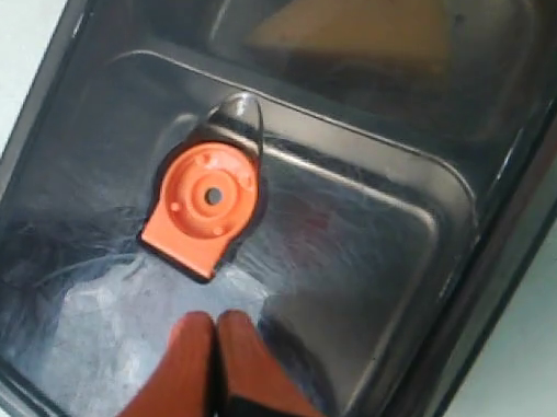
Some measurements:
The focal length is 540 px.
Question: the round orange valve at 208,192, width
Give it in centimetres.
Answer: 3 centimetres

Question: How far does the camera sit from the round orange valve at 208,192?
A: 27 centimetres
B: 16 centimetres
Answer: B

